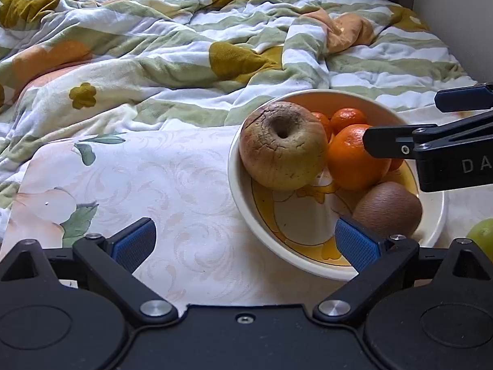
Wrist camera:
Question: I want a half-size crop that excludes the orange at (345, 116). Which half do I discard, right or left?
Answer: Right.

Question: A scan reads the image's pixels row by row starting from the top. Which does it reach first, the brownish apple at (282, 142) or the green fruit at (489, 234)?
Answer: The brownish apple.

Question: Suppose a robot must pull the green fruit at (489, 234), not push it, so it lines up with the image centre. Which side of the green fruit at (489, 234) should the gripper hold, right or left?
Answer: Left.

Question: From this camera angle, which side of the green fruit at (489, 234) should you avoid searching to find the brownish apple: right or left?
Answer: Right.

